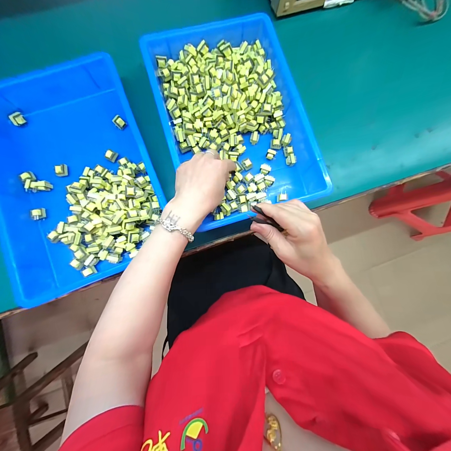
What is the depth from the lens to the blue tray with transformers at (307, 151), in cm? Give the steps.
Edge pixels: (223, 20), (275, 202)
Actual size across the view: about 35.5 cm
Apparent size = sqrt((275 - 223)^2 + (202 - 20)^2) = 189 px
Focal length: about 200 px
Distance from the camera = focal length * actual size / apparent size = 200 * 35.5 / 189 = 37.6 cm
